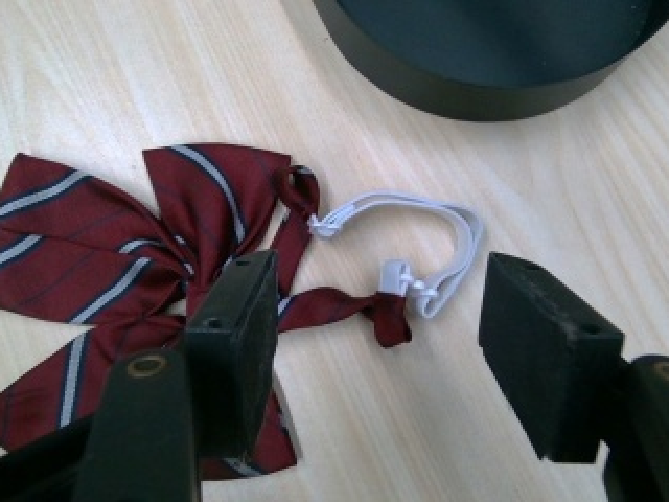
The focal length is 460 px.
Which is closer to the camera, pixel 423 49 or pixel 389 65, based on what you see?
pixel 389 65

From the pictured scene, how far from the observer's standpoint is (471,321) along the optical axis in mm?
180

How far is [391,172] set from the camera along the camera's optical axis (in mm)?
189

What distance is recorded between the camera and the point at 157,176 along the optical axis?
18.0cm

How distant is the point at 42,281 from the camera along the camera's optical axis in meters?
0.18

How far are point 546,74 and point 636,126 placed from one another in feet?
0.14

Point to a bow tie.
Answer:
[132, 260]

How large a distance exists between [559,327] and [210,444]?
6.0 centimetres

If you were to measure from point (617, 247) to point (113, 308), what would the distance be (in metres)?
0.20

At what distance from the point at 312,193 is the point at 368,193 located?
0.075 ft

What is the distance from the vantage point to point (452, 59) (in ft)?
0.64

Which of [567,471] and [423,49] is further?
[423,49]

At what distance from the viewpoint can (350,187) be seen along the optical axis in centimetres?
18.9

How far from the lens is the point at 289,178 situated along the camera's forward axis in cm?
16.8

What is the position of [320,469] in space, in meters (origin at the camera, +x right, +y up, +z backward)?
(-0.005, -0.083, -0.173)

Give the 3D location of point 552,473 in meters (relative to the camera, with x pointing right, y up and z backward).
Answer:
(0.083, -0.085, -0.172)

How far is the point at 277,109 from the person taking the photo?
19.4 cm
